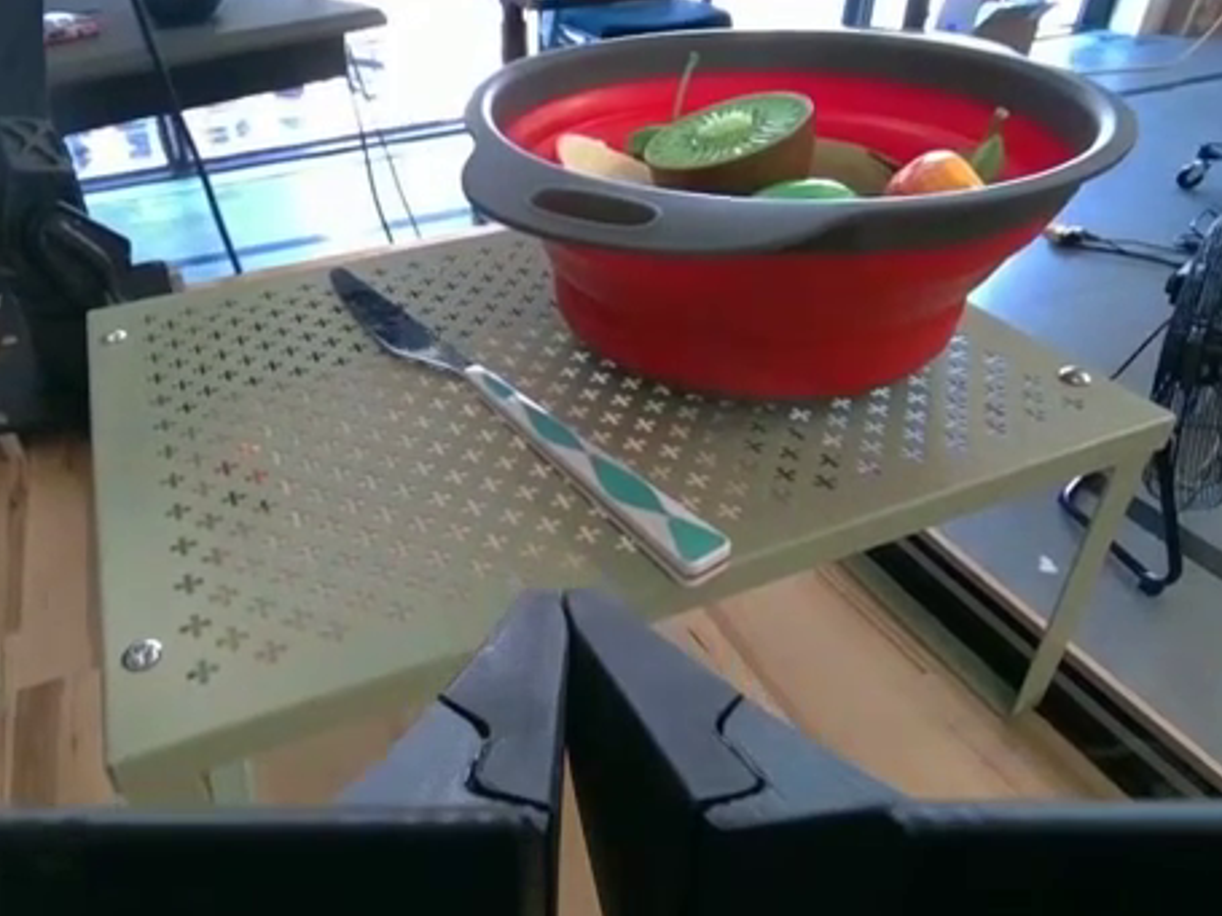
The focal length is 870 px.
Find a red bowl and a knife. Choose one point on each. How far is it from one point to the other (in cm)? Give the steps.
Red bowl: at (750, 296), depth ≈ 23.2 cm
Knife: at (672, 533), depth ≈ 22.7 cm
Difference across the image ≈ 6.7 cm
Depth difference = 23.2 - 22.7 = 0.5 cm
Straight-line distance = √(difference across the image² + depth difference²) = √(6.7² + 0.5²) = 6.7 cm
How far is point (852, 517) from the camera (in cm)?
23.6
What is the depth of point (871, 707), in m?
0.368
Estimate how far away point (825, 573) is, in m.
0.432
